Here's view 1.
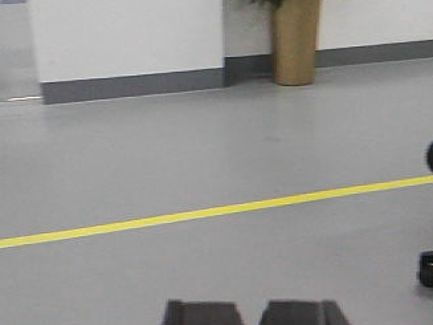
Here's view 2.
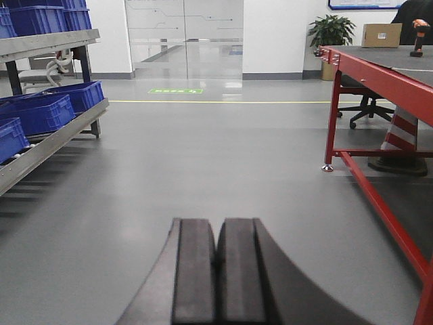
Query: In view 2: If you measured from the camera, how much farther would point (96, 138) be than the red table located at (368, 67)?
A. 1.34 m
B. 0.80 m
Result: A
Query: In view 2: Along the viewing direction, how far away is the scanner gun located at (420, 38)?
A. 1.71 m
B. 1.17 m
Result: A
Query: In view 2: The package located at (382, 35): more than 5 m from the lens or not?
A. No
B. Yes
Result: A
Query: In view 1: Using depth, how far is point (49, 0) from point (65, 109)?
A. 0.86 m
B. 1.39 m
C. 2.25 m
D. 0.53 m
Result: D
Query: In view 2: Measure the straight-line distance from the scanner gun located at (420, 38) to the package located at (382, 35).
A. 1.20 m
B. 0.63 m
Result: B
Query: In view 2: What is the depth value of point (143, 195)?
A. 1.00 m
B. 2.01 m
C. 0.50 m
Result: B
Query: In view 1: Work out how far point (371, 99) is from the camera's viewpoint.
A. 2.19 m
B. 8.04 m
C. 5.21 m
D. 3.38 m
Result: D
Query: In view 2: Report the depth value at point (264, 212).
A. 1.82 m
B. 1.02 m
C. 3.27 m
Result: A
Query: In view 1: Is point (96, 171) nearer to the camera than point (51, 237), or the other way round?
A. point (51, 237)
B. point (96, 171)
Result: A
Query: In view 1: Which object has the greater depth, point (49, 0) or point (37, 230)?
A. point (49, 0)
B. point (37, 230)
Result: A
